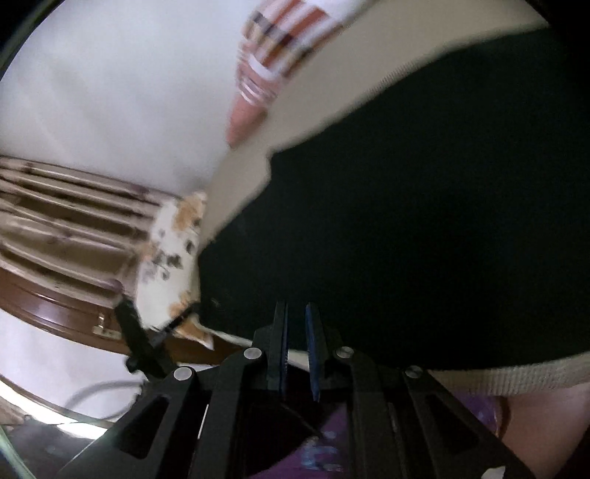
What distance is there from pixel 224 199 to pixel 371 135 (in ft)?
1.56

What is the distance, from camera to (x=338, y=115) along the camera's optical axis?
0.714 ft

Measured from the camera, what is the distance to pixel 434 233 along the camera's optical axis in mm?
115

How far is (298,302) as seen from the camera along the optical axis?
0.20 metres

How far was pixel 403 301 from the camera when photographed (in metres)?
0.12

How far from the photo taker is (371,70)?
185 millimetres

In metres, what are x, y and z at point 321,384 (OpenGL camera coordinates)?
(0.010, -0.046, -0.069)

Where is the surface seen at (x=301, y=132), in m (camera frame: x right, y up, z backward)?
(0.011, 0.164, -0.287)

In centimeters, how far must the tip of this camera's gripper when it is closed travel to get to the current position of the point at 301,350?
7.8

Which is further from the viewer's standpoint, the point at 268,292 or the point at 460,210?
the point at 268,292

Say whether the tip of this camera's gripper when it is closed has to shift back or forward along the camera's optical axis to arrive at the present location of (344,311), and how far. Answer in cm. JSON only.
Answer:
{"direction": "forward", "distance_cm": 2.8}

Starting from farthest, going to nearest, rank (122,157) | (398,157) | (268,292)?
1. (122,157)
2. (268,292)
3. (398,157)

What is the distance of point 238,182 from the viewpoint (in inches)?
19.35

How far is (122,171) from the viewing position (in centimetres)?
92.7

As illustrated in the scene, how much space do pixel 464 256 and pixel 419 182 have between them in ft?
0.19

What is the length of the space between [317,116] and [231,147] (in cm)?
50.9

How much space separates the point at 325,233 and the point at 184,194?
49.65 inches

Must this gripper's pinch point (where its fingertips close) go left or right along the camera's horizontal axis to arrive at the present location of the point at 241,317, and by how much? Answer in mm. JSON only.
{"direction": "left", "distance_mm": 71}

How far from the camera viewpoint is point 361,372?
6.8 centimetres

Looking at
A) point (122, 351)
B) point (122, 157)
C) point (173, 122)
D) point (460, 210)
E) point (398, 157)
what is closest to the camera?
point (460, 210)

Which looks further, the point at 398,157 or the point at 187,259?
the point at 187,259

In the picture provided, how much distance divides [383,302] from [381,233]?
47 mm

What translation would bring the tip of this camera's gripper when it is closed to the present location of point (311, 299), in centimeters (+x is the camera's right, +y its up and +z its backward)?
(1.4, -0.5, -6.0)

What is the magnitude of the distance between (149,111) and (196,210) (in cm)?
45.5

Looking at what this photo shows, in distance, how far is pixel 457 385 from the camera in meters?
0.08

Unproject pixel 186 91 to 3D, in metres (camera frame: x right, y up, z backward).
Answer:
(-0.359, 0.528, -0.557)

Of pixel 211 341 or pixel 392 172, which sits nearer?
pixel 392 172
